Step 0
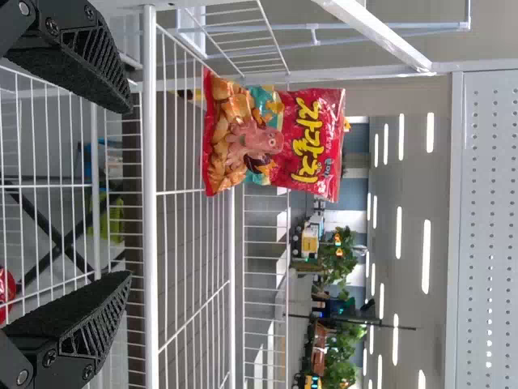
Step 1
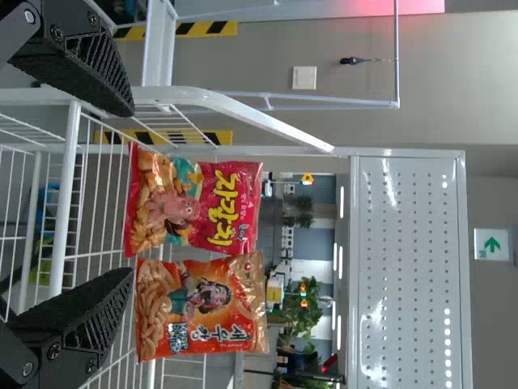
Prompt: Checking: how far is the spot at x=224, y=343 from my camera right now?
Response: The spot at x=224, y=343 sits about 0.518 meters away.

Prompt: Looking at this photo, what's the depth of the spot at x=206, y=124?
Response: Roughly 1.687 meters.

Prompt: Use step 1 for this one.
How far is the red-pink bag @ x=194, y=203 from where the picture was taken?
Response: 0.491 meters, roughly.

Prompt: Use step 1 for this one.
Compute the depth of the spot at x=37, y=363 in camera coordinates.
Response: Roughly 0.099 meters.

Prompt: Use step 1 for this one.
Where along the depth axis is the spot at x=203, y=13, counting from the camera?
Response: Around 1.727 meters.

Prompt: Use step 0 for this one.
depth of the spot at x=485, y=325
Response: 0.471 meters, roughly.

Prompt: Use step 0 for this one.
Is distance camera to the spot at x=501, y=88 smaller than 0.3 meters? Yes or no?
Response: no

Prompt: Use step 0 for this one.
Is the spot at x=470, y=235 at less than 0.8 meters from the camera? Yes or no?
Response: yes

